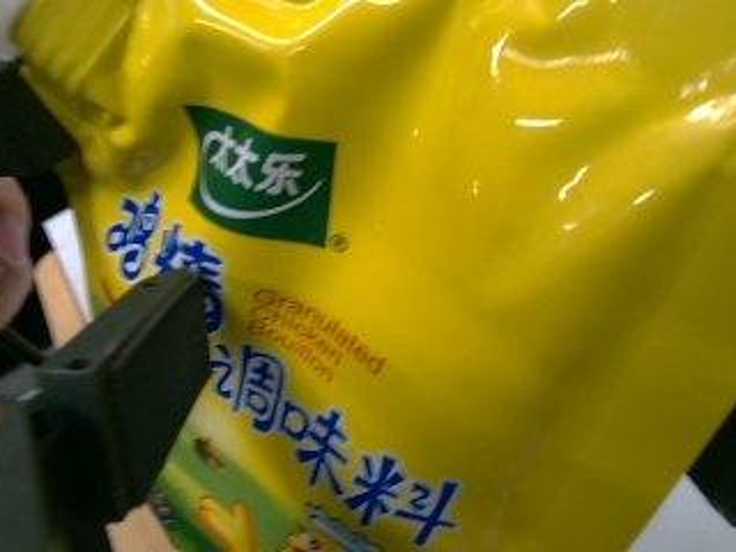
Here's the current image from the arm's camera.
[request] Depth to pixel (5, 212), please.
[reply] 15.6 centimeters from the camera.
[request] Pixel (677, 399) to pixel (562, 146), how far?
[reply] Best guess: 3.6 centimeters.
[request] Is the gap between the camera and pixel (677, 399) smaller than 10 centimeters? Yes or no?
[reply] Yes.
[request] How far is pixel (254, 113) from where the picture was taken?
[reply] I'd say 8.0 centimeters.
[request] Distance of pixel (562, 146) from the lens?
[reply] Depth: 6.2 centimeters.
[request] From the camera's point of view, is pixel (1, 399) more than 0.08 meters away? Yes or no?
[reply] No.
